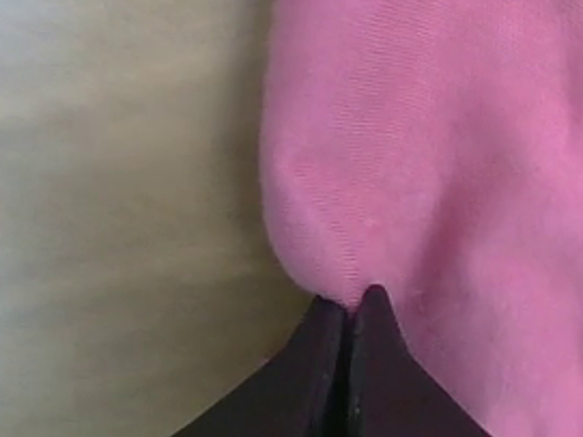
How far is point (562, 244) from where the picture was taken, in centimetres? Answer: 15.0cm
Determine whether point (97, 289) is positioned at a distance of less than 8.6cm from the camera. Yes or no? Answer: no
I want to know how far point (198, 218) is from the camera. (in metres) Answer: 0.145m
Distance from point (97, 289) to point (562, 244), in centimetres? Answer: 8.2cm
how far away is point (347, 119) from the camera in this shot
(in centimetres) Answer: 13.9cm
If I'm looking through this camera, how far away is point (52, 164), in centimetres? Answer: 13.8cm
